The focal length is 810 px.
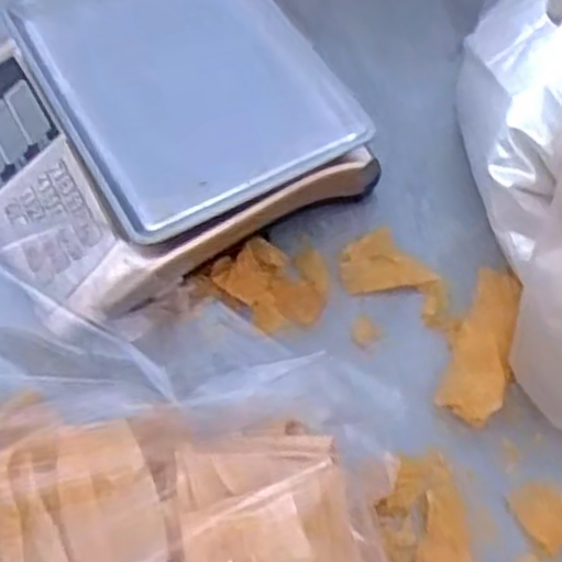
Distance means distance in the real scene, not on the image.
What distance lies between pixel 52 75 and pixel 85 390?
13.73 inches

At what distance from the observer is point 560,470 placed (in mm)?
680

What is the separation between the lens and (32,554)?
53.6 centimetres

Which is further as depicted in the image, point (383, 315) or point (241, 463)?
point (383, 315)

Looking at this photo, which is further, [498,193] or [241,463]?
[498,193]

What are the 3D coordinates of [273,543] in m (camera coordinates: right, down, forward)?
(-0.003, 0.160, 0.526)

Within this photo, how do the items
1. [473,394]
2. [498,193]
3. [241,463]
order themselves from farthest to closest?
[473,394], [498,193], [241,463]

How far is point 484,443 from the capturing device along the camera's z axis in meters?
0.693

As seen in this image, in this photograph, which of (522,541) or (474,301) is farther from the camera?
(474,301)

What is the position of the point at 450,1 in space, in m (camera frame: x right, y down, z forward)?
(0.215, -0.356, 0.984)

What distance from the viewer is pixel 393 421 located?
24.93 inches

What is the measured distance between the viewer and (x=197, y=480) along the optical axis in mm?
563

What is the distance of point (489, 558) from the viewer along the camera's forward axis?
652 millimetres

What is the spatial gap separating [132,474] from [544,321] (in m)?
0.331

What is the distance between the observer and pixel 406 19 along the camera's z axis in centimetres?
99.1

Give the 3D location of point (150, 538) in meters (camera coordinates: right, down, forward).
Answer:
(-0.077, 0.155, 0.531)

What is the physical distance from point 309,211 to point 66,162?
0.764 feet

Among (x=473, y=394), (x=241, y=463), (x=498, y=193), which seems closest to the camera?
(x=241, y=463)

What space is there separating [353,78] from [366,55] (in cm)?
3.7

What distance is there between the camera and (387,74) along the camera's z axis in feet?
3.200

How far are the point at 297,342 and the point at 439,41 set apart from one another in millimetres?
456

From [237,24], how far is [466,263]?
34.1cm

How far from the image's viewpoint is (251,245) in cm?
77.5
